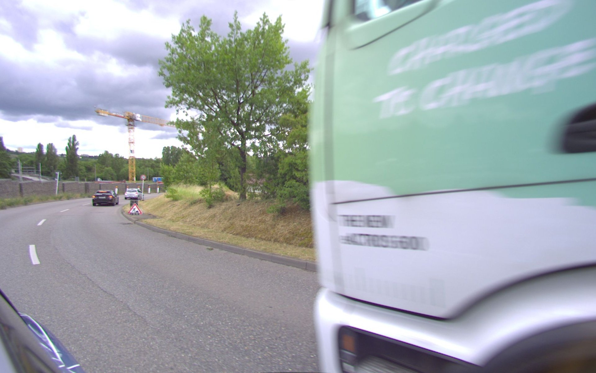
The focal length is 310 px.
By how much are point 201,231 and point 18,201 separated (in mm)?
22347

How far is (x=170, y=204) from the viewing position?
21254 millimetres

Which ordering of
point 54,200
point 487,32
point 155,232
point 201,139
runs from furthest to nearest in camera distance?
1. point 54,200
2. point 201,139
3. point 155,232
4. point 487,32

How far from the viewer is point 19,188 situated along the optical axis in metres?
28.9

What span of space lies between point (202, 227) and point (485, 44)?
475 inches

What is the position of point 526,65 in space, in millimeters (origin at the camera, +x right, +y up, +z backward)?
(769, 384, -1020)

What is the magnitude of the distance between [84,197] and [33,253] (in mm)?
40445

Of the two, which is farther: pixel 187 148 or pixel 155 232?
pixel 187 148

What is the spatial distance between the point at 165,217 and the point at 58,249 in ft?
25.7

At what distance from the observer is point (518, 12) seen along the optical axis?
100 centimetres

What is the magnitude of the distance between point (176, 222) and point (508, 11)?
15.0 metres

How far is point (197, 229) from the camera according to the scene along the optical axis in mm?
12329

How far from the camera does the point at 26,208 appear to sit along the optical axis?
26040 mm

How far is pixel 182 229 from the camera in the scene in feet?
40.7

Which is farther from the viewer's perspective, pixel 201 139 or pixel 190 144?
pixel 190 144

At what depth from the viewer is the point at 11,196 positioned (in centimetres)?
2712

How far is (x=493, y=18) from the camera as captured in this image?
1.09 m

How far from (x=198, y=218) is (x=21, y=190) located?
26256 millimetres

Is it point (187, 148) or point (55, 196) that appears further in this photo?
point (55, 196)

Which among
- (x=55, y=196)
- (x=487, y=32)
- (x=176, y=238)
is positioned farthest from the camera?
(x=55, y=196)

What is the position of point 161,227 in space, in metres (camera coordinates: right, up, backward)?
(-5.50, -1.72, -12.91)

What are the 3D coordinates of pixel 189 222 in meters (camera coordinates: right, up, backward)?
(-4.56, -1.58, -13.60)

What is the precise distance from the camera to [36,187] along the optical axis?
3178cm
